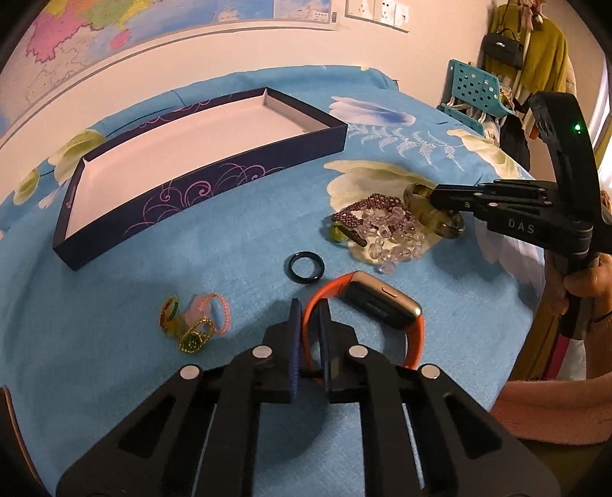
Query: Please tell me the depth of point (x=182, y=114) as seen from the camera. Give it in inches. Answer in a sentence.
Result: Along the camera's viewing axis, point (x=182, y=114) is 10.1 in out.
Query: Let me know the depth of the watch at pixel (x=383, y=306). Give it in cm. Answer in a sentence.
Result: The camera sees the watch at pixel (x=383, y=306) at a depth of 11.7 cm.
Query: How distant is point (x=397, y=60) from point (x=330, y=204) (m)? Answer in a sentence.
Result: From point (x=330, y=204) to point (x=397, y=60) it is 0.652 m.
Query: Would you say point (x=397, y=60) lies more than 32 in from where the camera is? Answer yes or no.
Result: no
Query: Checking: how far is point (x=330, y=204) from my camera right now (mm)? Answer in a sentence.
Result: Along the camera's viewing axis, point (x=330, y=204) is 184 mm out.
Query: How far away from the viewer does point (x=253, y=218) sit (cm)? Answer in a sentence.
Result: Relative to the camera, point (x=253, y=218) sits at a depth of 17.0 cm.
